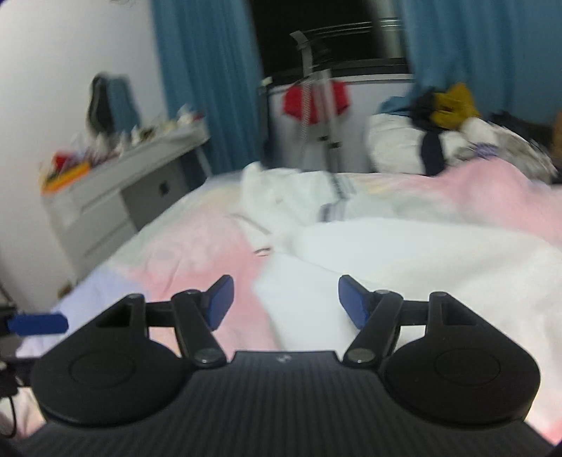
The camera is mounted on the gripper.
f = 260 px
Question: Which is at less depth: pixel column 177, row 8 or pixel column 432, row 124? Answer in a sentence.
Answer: Out of pixel column 177, row 8 and pixel column 432, row 124, closest to the camera is pixel column 432, row 124.

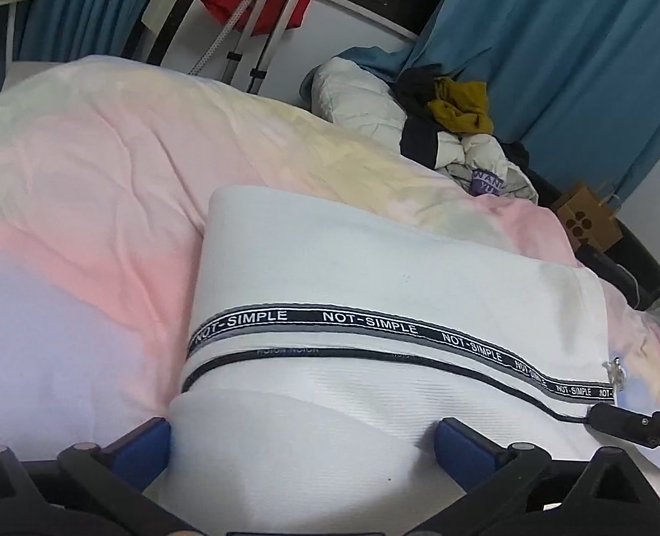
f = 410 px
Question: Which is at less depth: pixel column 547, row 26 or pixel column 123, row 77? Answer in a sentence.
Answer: Out of pixel column 547, row 26 and pixel column 123, row 77, closest to the camera is pixel column 123, row 77.

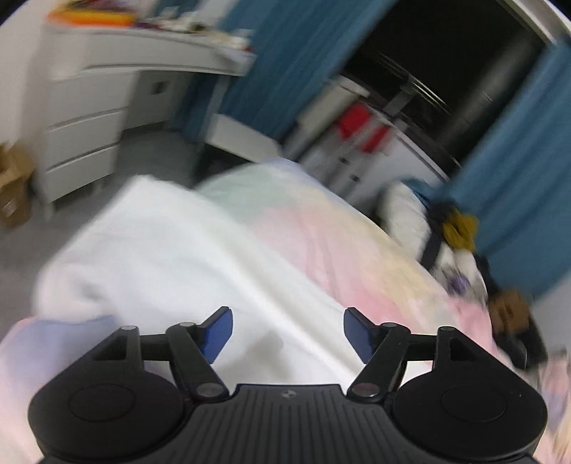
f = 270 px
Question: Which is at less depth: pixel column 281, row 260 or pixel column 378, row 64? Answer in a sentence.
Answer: Out of pixel column 281, row 260 and pixel column 378, row 64, closest to the camera is pixel column 281, row 260.

